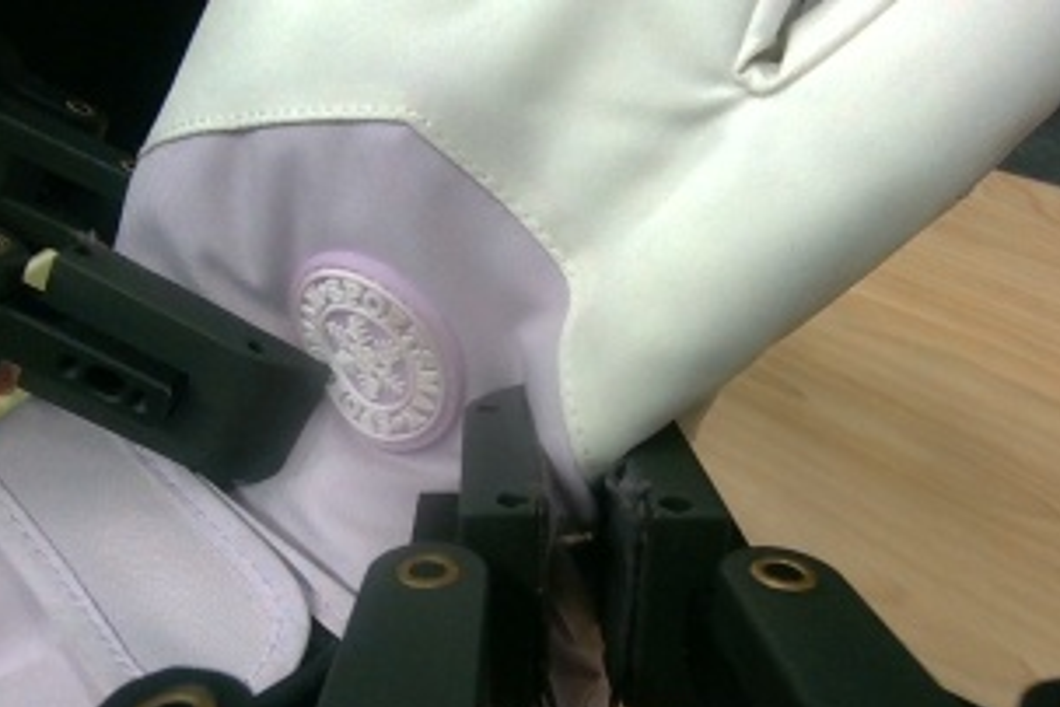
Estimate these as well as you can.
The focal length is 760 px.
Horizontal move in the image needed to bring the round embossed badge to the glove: right.
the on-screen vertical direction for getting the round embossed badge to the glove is up
